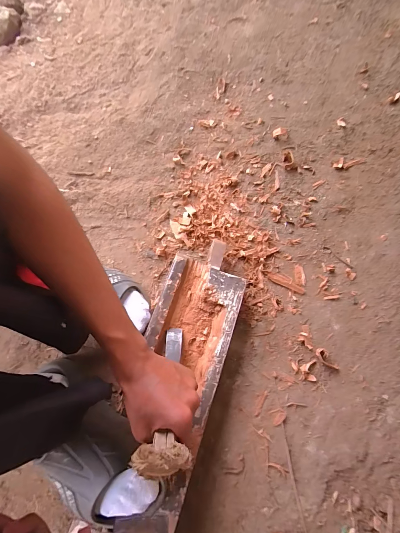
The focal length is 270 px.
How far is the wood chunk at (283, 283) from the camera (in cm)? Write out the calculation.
Opposite edges: (266, 273), (305, 291)
Actual size ~ 8.2 cm
Apparent size = sqrt((305 - 266)**2 + (291 - 273)**2) = 43 px
Depth = focal length * actual size / apparent size = 270 * 8.2 / 43 = 51.5 cm
